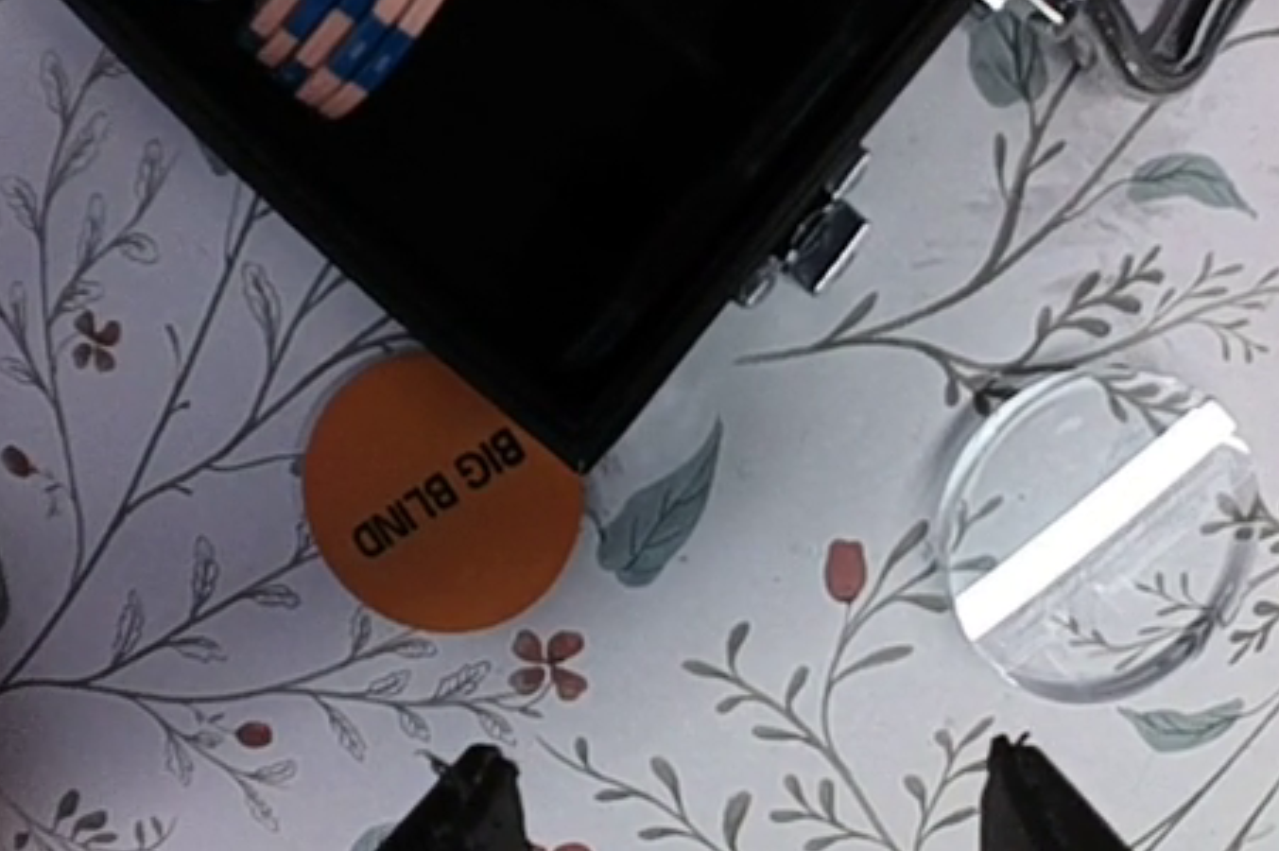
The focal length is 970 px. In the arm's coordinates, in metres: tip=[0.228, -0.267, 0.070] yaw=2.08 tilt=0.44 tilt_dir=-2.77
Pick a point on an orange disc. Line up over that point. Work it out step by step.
Orange disc: pixel (440, 514)
Where the gripper would land: (729, 604)
Error right in the image ≈ -0.048 m
Error up in the image ≈ 0.017 m
Image right, in the arm's axes = (cos(yaw), sin(yaw)) = (cos(2.08), sin(2.08)) = (-0.487, 0.873)
Image up, in the arm's axes = (-sin(yaw), cos(yaw)) = (-0.873, -0.487)
Move = error right · image right + error up · image up = -0.048 · (-0.487, 0.873) + 0.017 · (-0.873, -0.487) = (0.009, -0.050) m
Goal = tip + move = (0.228, -0.267) + (0.009, -0.050) = (0.237, -0.317) m
Distance to move = √(0.009² + (-0.050)²) = 0.051 m
Lined up already (within 0.02 m)? 0.051 ≥ 0.02, so no
